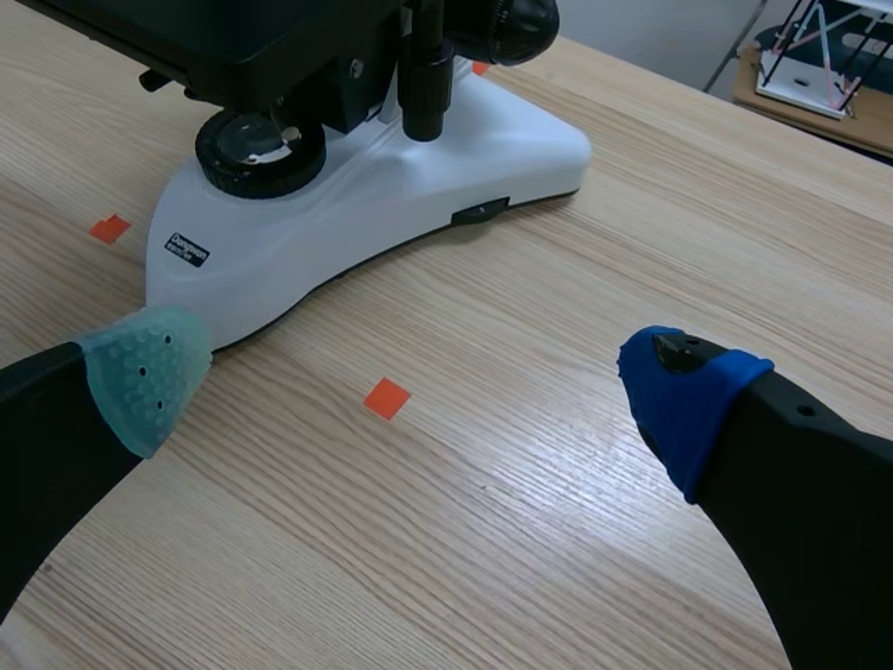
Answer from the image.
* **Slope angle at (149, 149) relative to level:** 0°
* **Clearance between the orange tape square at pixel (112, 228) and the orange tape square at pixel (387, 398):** 19 cm
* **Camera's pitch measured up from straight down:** 31°
